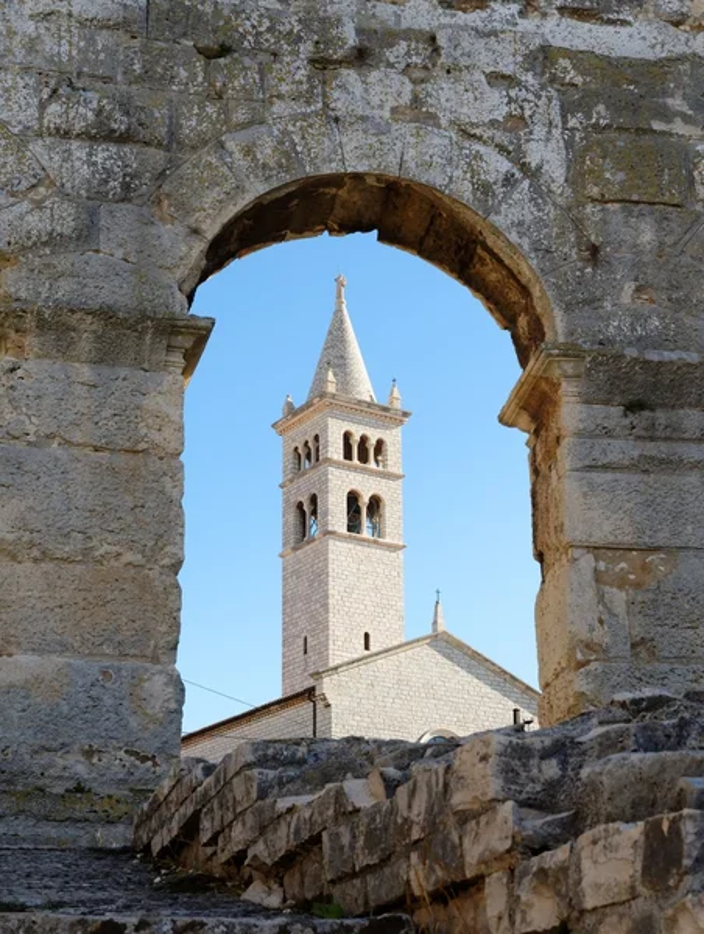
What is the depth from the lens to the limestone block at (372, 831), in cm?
393.4
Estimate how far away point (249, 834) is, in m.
4.598
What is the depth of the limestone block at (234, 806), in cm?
475.4
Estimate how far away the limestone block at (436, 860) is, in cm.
363.9
